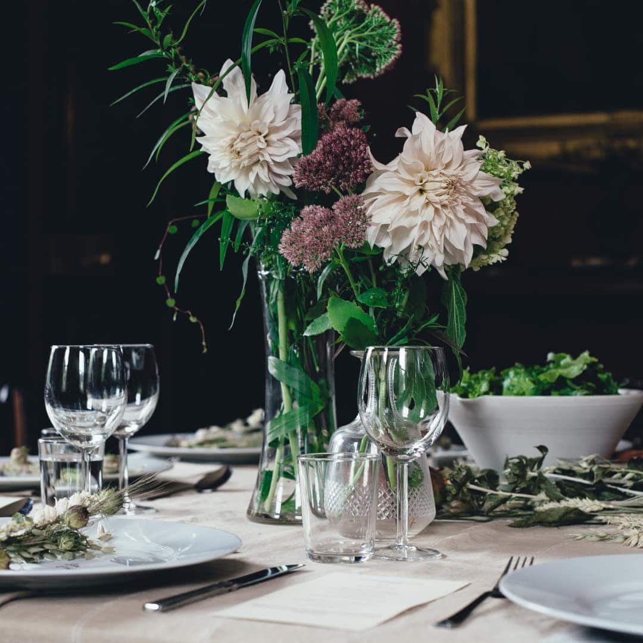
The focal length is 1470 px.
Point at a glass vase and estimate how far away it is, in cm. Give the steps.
Pixel: (291, 396)
Edges: (283, 522), (297, 281)
Size in the image = sqrt((297 - 283)**2 + (522 - 281)**2) = 241 px
Physical size ~ 23.3 cm
Distance from the camera = focal length * physical size / size in the image = 1470 * 23.3 / 241 = 142.1 cm
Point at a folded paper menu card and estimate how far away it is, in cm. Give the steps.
Pixel: (343, 601)
Edges: (216, 614), (467, 583)
Size in the image = sqrt((467 - 216)**2 + (614 - 583)**2) = 253 px
Physical size ~ 18.8 cm
Distance from the camera = focal length * physical size / size in the image = 1470 * 18.8 / 253 = 109.2 cm
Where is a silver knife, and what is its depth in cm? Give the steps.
Pixel: (219, 588)
Edges: (144, 609), (302, 564)
Size in the image = sqrt((302 - 144)**2 + (609 - 564)**2) = 164 px
Physical size ~ 12.5 cm
Distance from the camera = focal length * physical size / size in the image = 1470 * 12.5 / 164 = 112.0 cm
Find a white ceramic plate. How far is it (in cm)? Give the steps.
Pixel: (193, 451)
Edges: (129, 442), (258, 458)
Size in the image = sqrt((258 - 129)**2 + (458 - 442)**2) = 130 px
Physical size ~ 17.4 cm
Distance from the camera = focal length * physical size / size in the image = 1470 * 17.4 / 130 = 196.8 cm
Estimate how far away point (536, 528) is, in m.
1.40
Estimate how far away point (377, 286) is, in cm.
136.2
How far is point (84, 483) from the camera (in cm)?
142.5
